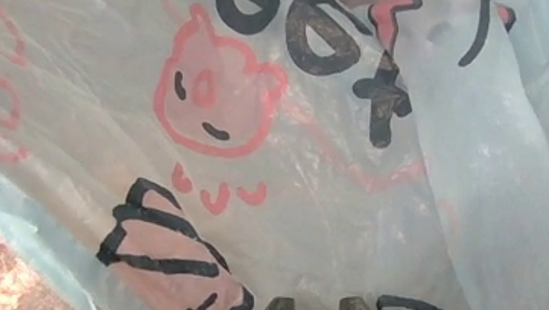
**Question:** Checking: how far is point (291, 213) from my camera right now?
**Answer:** Around 184 mm

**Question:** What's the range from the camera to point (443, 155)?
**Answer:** Around 175 mm

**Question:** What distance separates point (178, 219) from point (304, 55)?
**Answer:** Around 58 mm

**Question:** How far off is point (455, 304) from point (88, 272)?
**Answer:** Around 101 mm

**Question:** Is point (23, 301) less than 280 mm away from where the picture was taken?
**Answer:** Yes

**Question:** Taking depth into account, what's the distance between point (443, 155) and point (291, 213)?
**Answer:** Around 45 mm

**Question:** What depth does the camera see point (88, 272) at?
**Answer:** Around 181 mm

